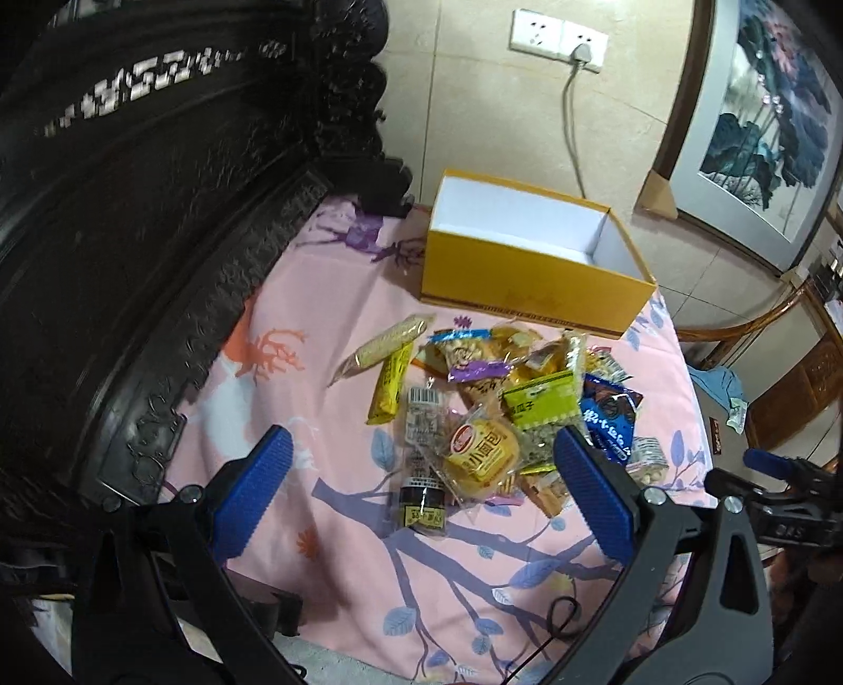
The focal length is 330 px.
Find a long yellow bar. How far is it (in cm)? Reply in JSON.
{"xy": [390, 385], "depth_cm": 34.5}
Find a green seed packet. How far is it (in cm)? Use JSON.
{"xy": [540, 398], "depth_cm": 31.9}
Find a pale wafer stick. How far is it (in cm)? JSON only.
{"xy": [388, 343], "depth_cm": 35.5}
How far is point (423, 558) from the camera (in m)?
0.251
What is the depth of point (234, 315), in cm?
33.5
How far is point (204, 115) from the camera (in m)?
0.235
